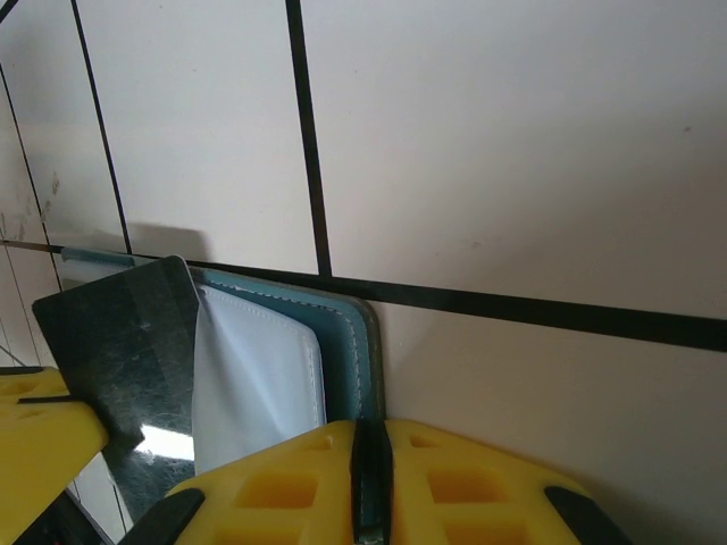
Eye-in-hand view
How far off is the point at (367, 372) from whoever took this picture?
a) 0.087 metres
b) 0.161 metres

a)

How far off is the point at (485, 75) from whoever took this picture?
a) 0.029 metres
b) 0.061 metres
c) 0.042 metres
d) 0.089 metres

b)

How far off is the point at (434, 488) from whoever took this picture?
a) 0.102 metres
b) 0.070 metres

b)

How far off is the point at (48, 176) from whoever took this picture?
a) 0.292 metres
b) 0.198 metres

b)

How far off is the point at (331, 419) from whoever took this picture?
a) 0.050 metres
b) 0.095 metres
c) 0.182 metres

b)

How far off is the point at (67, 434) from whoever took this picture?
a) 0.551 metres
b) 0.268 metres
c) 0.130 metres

c)

